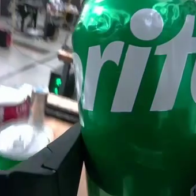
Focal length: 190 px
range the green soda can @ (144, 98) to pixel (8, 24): 6.130m
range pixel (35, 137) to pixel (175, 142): 0.154m
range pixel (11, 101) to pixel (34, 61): 3.877m
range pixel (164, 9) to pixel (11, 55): 4.220m
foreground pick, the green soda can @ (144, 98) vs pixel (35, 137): the green soda can @ (144, 98)
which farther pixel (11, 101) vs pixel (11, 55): pixel (11, 55)
